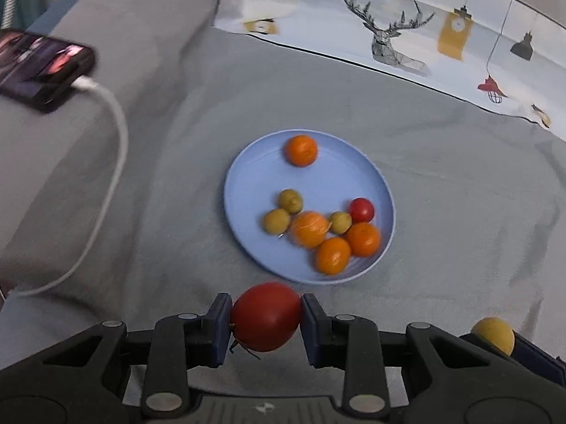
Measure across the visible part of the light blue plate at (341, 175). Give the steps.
True size: about 19.5 cm
Edge pixels: (248, 145), (370, 268)
Size in the image = sqrt((370 - 248)^2 + (268 - 145)^2) = 173 px
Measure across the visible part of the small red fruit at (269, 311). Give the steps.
True size: about 3.1 cm
Edge pixels: (239, 342), (292, 290)
Size in the image = sqrt((292 - 239)^2 + (342 - 290)^2) = 74 px
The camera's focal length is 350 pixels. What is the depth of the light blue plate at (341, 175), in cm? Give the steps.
Distance = focal length * true size / size in the image = 350 * 19.5 / 173 = 39.5 cm
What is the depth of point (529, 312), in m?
0.355
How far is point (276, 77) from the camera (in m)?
0.495
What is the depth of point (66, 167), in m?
0.237
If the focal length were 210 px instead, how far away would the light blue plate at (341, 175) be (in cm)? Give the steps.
Distance = focal length * true size / size in the image = 210 * 19.5 / 173 = 23.7 cm
